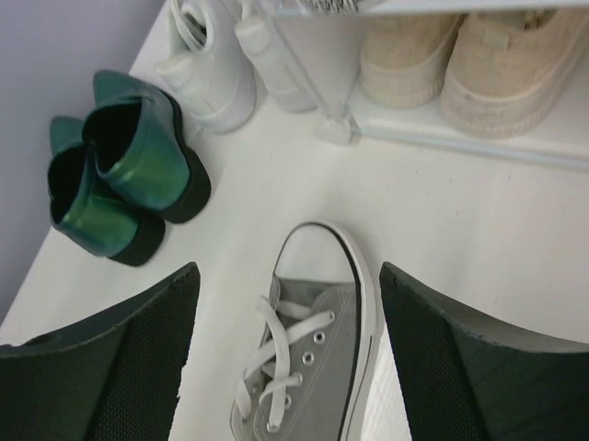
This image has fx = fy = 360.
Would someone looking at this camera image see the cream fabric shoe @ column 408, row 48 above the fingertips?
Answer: Yes.
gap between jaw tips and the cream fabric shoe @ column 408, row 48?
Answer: ~0.225 metres.
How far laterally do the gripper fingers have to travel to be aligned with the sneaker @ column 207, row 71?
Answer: 0.082 metres left.
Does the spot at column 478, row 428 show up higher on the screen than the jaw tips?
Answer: No.
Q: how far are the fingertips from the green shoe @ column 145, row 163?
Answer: ~0.262 metres.
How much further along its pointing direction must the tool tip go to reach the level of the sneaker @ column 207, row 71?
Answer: ~0.269 metres.
